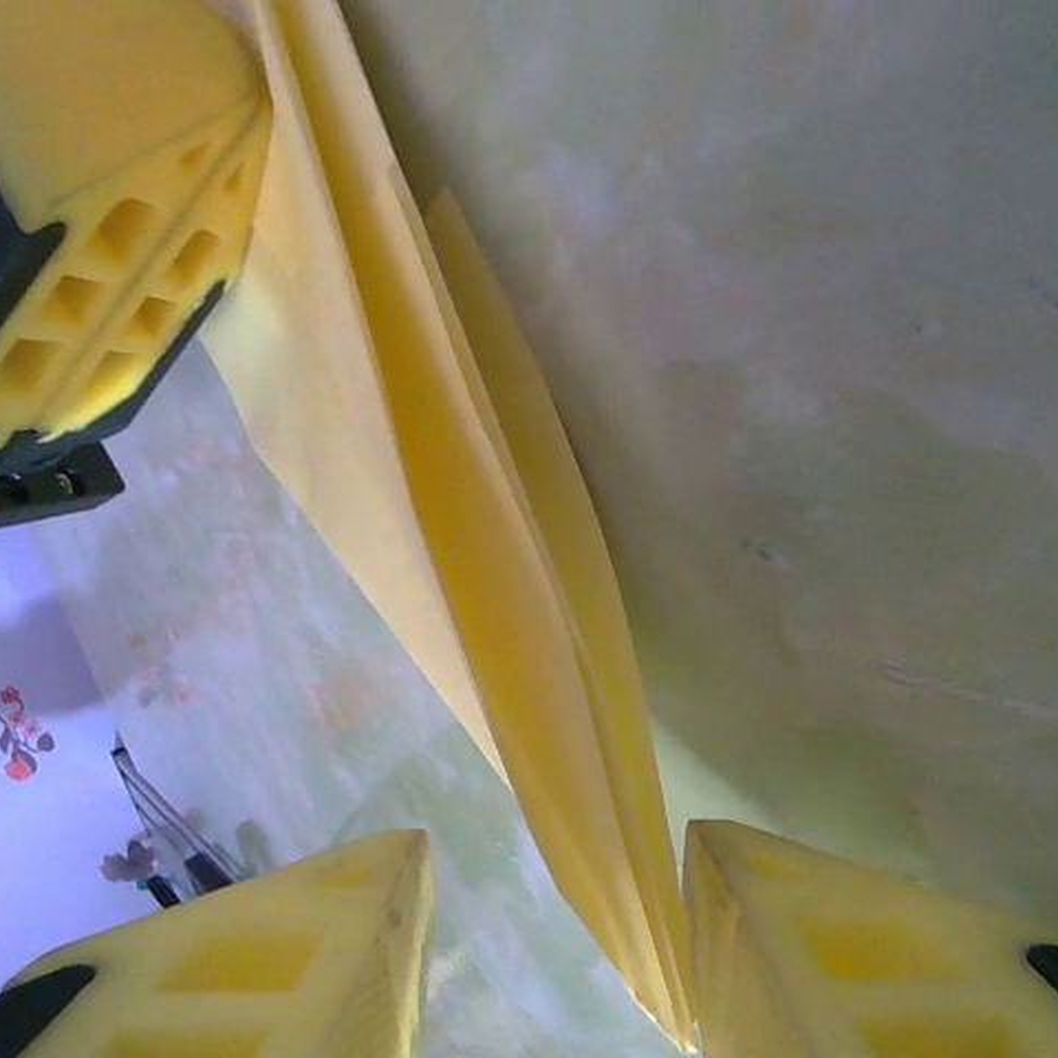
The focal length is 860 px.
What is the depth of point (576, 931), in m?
0.147
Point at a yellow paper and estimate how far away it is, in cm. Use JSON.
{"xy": [342, 353], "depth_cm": 11.1}
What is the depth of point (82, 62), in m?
0.090
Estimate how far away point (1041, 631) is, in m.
0.065
